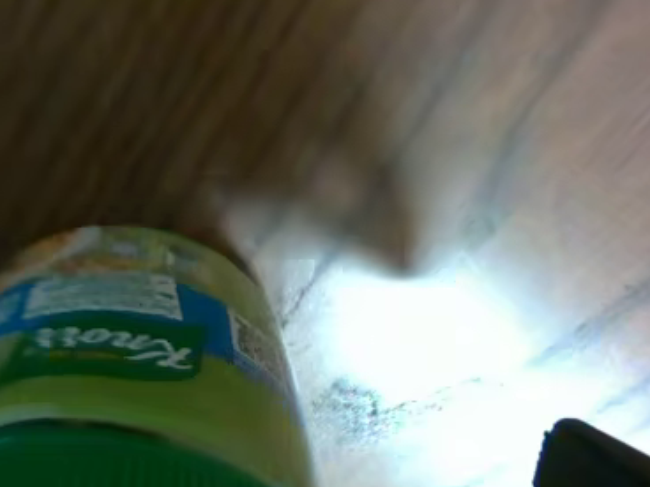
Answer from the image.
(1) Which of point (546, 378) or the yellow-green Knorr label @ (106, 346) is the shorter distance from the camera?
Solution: the yellow-green Knorr label @ (106, 346)
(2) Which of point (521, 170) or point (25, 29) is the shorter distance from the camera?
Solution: point (25, 29)
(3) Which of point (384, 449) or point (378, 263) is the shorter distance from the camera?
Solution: point (378, 263)
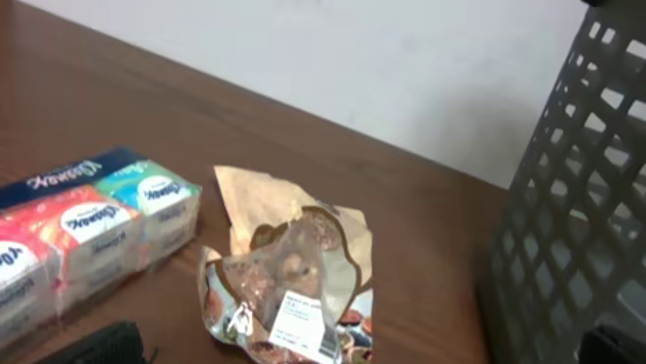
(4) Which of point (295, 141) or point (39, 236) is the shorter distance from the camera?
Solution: point (39, 236)
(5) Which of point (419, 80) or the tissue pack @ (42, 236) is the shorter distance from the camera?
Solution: the tissue pack @ (42, 236)
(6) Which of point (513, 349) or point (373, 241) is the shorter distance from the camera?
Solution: point (513, 349)
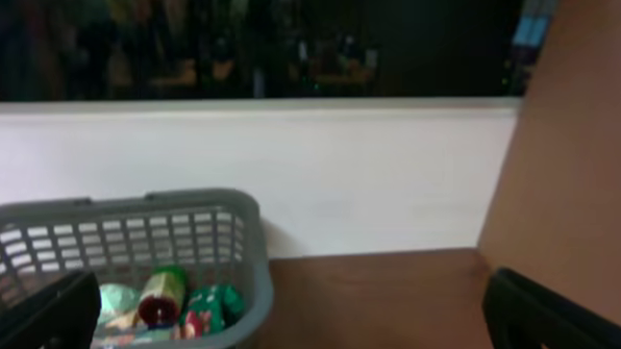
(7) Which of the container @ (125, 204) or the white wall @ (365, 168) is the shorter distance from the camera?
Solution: the container
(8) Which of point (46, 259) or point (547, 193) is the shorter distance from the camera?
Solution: point (46, 259)
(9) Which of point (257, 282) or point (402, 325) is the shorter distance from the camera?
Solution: point (257, 282)
